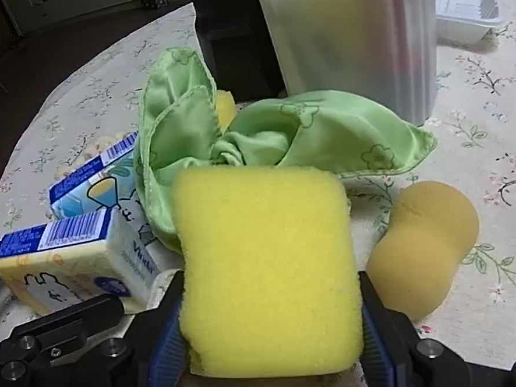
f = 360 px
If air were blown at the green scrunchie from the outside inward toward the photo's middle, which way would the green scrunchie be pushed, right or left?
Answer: Left
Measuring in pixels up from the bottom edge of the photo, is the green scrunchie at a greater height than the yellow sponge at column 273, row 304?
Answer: Yes
